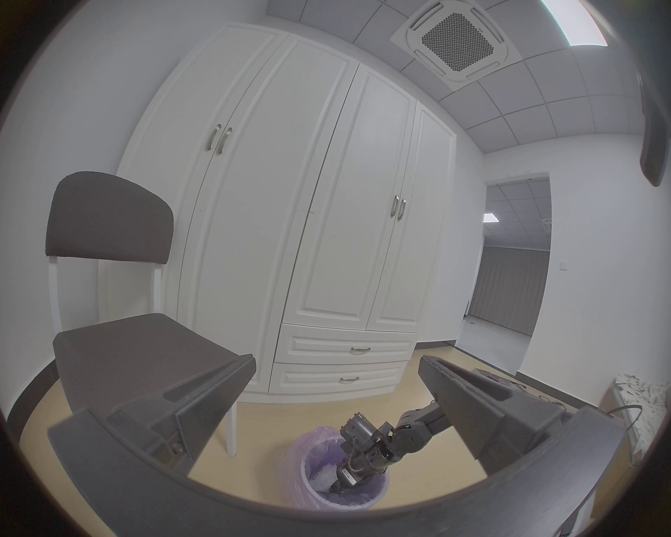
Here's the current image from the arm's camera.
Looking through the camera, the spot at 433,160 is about 86.4 cm away.
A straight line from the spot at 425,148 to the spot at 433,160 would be 8.6 cm long.
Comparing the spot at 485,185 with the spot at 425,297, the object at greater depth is the spot at 485,185.
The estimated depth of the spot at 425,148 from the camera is 83.3 cm.
